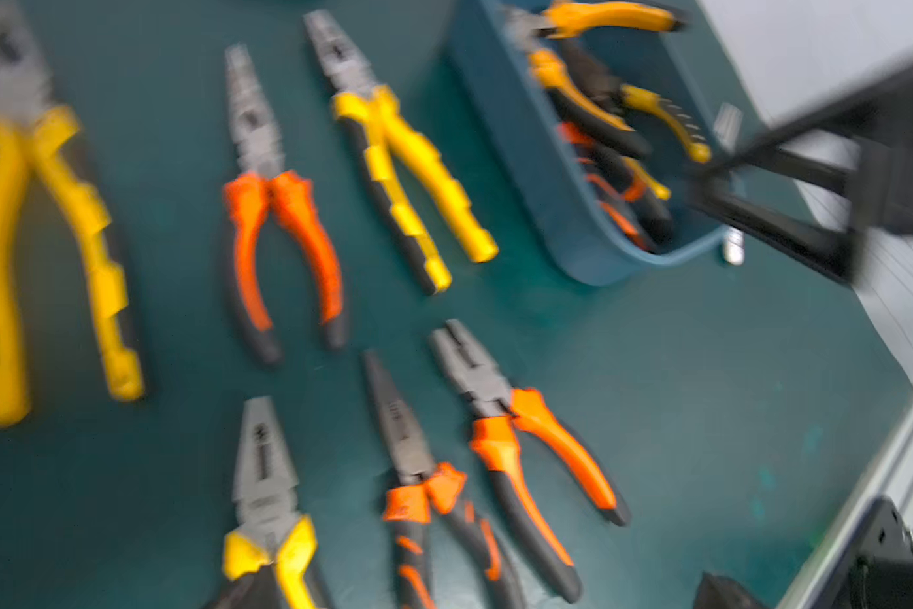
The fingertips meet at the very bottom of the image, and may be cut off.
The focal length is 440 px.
Operator: In gripper-forward terms, how far away is the blue storage box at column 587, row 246 from the tips?
A: 22 centimetres B: 37 centimetres
Robot: A
Operator: Looking at the gripper, is the blue storage box off to its left or its right?
A: left B: right
Robot: B
Operator: Should the hand be moved left or right to match up with the pliers at column 504, row 407?
A: right B: left
Robot: A
